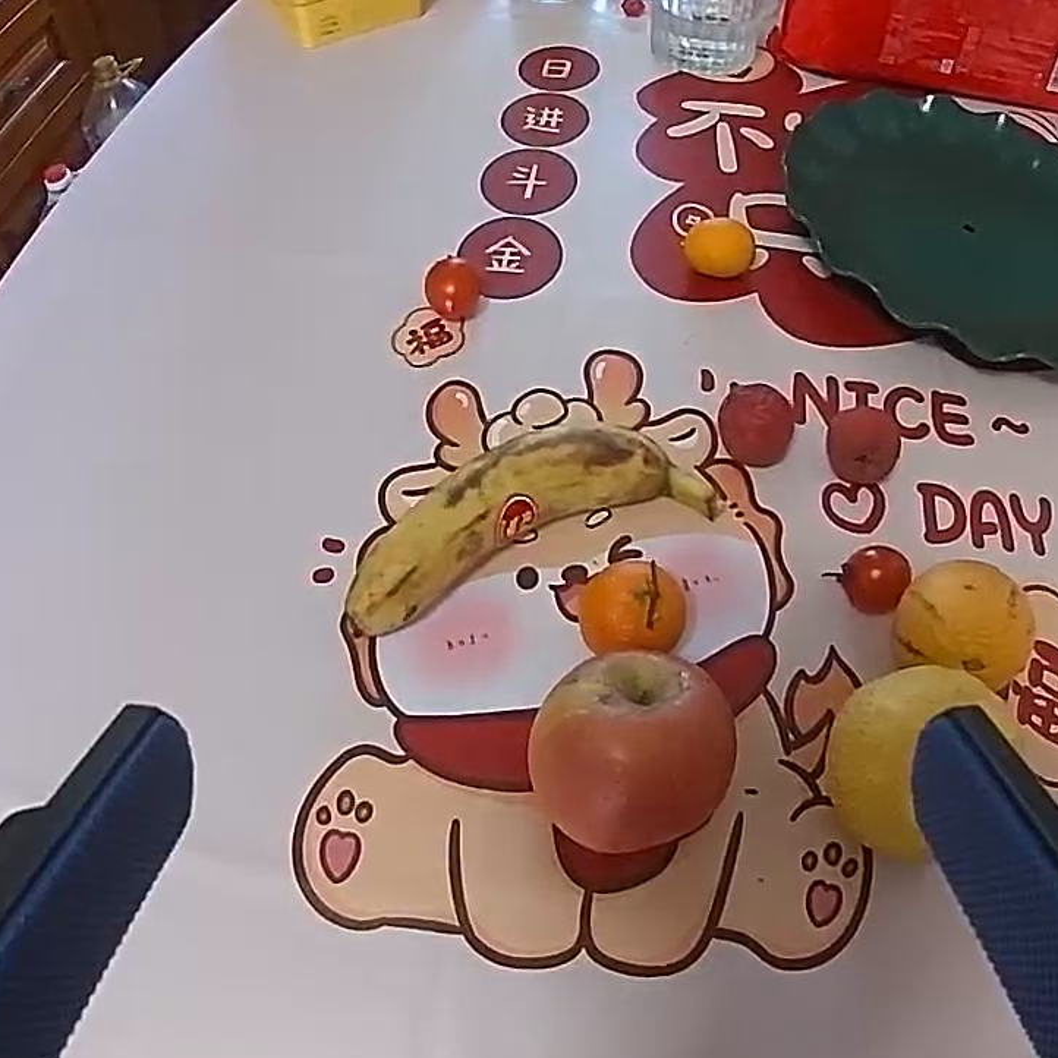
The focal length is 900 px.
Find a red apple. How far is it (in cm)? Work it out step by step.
Location: (635, 739)
Edges: (529, 753), (736, 753)
Apparent size = 736 − 529 = 207 px
Physical size ≈ 6.6 cm
Depth = focal length × physical size ÷ apparent size = 900 × 6.6 ÷ 207 = 28.7 cm
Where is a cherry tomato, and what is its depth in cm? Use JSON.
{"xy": [456, 289], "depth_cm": 42.6}
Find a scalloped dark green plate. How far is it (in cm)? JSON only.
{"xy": [976, 229], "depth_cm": 47.6}
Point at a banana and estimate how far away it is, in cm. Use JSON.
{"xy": [569, 468], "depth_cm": 35.2}
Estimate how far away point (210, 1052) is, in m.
0.25
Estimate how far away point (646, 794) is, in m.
0.27
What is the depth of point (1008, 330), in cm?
42.7
